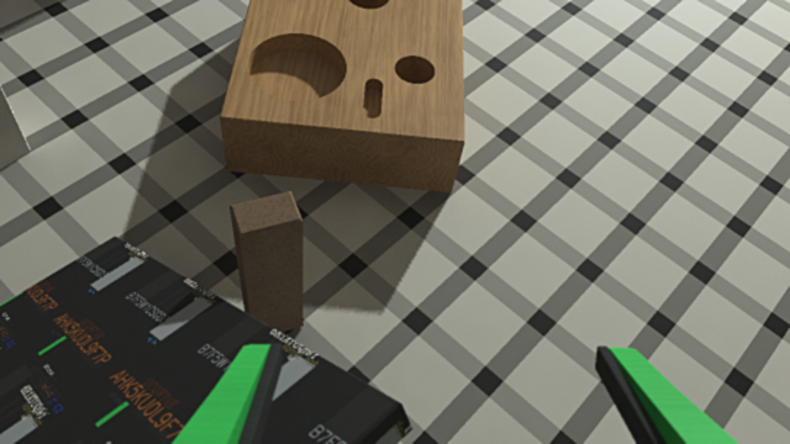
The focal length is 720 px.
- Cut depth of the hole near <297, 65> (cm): 1.0
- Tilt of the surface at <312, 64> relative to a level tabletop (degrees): 0
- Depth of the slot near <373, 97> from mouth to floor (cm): 0.7
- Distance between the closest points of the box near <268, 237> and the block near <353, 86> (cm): 6.7
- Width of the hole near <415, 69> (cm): 2.0
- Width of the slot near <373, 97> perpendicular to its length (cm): 0.8
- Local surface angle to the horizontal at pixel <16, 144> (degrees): 90
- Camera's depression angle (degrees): 54
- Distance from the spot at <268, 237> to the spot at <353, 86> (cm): 11.9
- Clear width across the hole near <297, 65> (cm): 4.7
